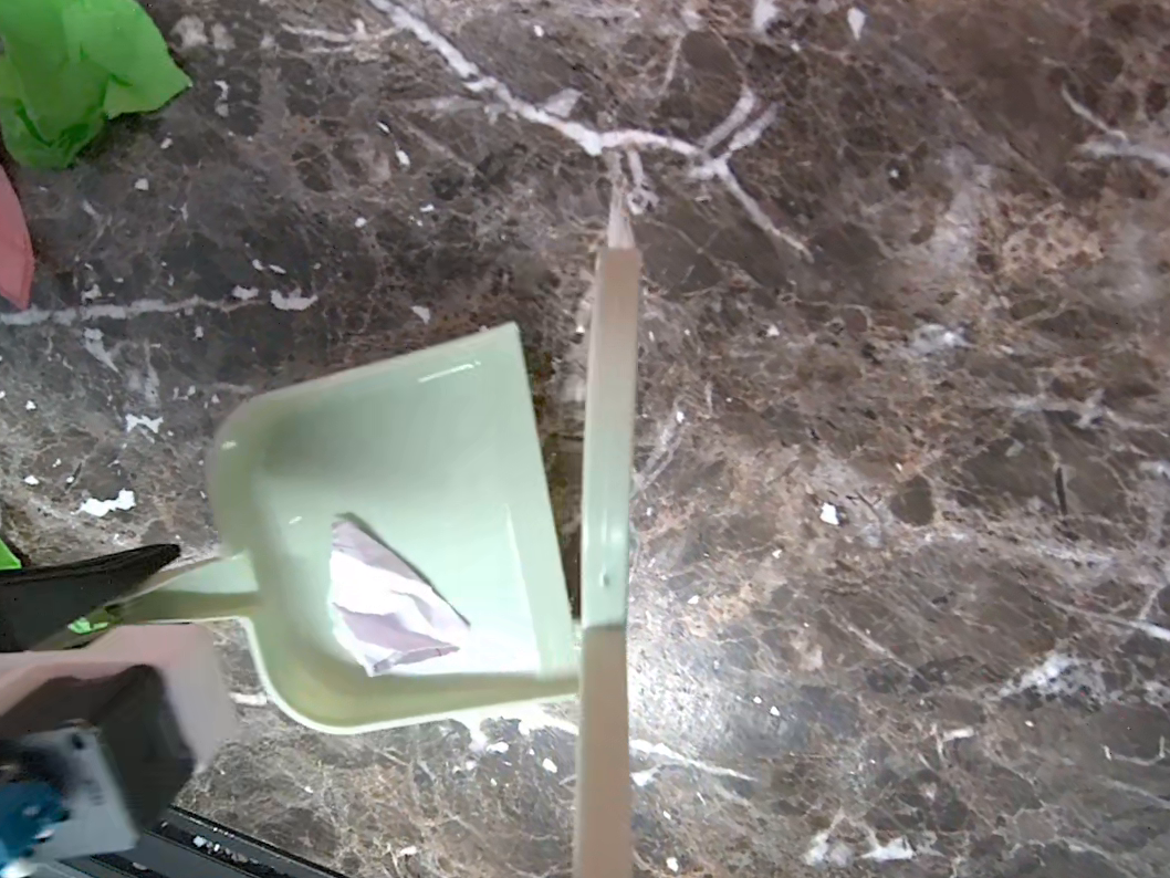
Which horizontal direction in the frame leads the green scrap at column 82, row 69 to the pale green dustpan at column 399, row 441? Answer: right
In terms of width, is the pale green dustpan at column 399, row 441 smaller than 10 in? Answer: yes
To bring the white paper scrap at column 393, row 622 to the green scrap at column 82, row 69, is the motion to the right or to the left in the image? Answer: left
